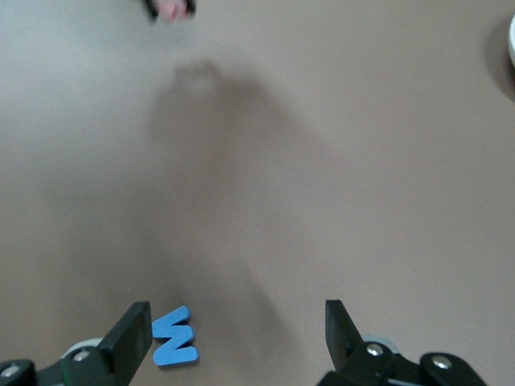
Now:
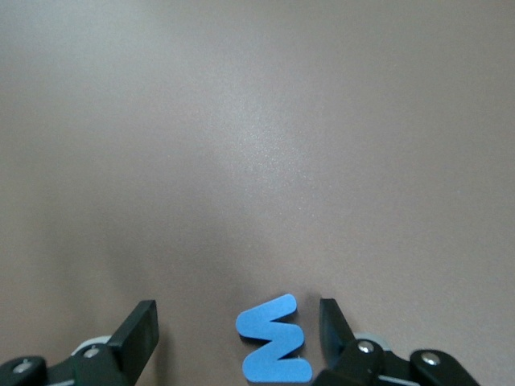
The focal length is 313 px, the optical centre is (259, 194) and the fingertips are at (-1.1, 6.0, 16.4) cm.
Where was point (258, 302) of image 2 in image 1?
[164, 313]
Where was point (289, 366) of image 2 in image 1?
[183, 352]
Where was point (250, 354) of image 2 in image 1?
[158, 348]
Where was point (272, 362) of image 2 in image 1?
[172, 351]
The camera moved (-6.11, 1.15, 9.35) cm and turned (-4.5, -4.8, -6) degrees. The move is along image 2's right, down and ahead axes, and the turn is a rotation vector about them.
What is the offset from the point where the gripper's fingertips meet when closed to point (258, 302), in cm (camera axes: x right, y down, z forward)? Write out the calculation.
Same point in image 1: (164, 313)
Lens distortion: small
With the camera's turn undone = (164, 313) rotated by (4.5, 4.8, 6) degrees = (184, 275)
Shift in x = 184 − 258 = -74 px
Pixels from centre = 184 − 259 = -75 px
Depth = (focal length × move right − pixels from centre × move ahead) / shift = (313 × (-6.11) − (-75) × 9.35) / (-74) = (-1912.43 − (-701.25)) / (-74) = -1211.18 / (-74) = 16.4 cm
Right of the camera = (x − centre x) × depth / focal length = (258 − 259) × 16.4 / 313 = -0.1 cm
Down from the camera = (y − centre y) × depth / focal length = (302 − 194) × 16.4 / 313 = 5.7 cm
Offset = (right, down, depth) − fingertips = (-0.1, 5.7, 16.4) − (-1.1, 6.0, 16.4) = (1.0, -0.3, 0.0) cm
Would the fingertips close on that exact spot? yes
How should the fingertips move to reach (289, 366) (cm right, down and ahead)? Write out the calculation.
Same point in image 1: (183, 352)
Lens distortion: small
With the camera's turn undone = (183, 352) rotated by (4.5, 4.8, 6) degrees = (198, 313)
Shift in x = 198 − 289 = -91 px
Pixels from centre = 198 − 259 = -61 px
Depth = (focal length × move right − pixels from centre × move ahead) / shift = (313 × (-6.11) − (-61) × 9.35) / (-91) = (-1912.43 − (-570.35)) / (-91) = -1342.08 / (-91) = 14.7 cm
Right of the camera = (x − centre x) × depth / focal length = (289 − 259) × 14.7 / 313 = 1.4 cm
Down from the camera = (y − centre y) × depth / focal length = (366 − 194) × 14.7 / 313 = 8.1 cm
Offset = (right, down, depth) − fingertips = (1.4, 8.1, 14.7) − (-1.1, 6.0, 16.4) = (2.5, 2.1, -1.7) cm
Would the fingertips close on that exact spot? no
